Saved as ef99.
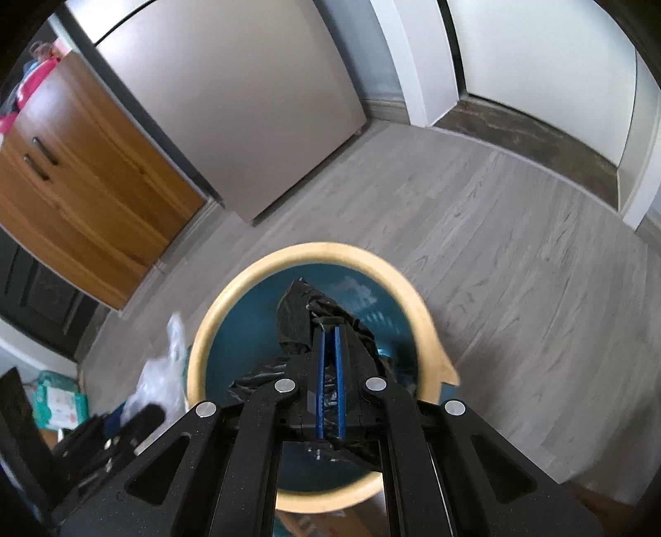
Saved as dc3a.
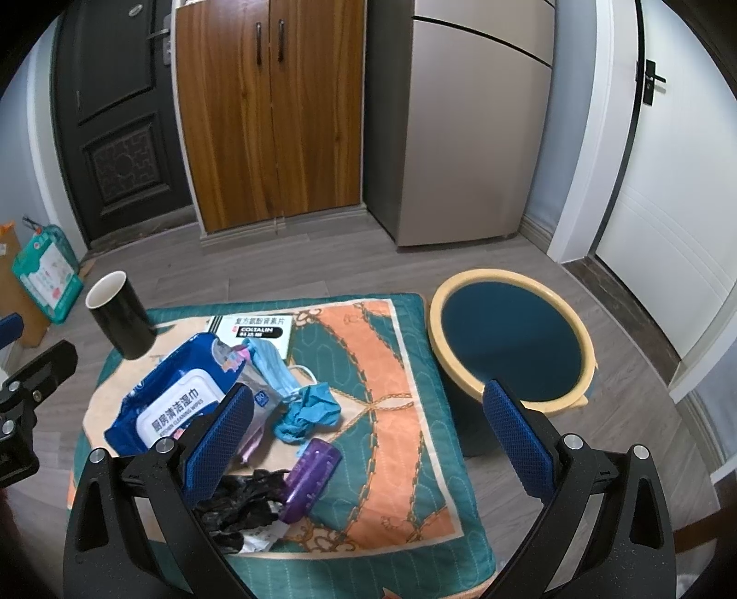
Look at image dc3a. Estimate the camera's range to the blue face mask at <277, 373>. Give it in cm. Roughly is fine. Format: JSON {"answer_cm": 29}
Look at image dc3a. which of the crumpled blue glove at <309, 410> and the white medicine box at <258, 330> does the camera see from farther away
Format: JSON {"answer": "white medicine box"}
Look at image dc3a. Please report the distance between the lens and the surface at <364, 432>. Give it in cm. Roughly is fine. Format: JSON {"answer_cm": 28}
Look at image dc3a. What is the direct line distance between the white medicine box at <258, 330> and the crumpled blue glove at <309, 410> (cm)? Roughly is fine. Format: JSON {"answer_cm": 15}
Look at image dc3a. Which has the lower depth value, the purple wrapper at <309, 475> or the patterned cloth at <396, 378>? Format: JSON {"answer": "purple wrapper"}
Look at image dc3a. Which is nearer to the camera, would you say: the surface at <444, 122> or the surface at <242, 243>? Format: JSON {"answer": "surface at <444, 122>"}
